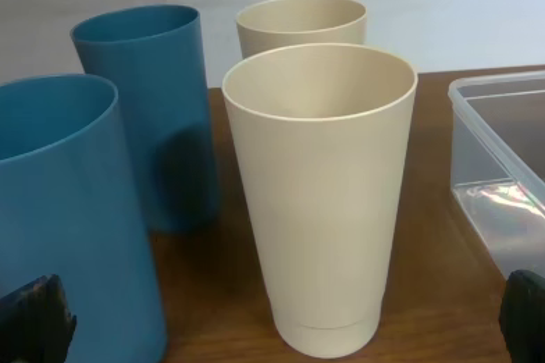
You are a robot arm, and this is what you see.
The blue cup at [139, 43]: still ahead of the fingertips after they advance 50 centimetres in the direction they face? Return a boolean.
false
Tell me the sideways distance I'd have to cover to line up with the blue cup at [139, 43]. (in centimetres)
left: 9.4 centimetres
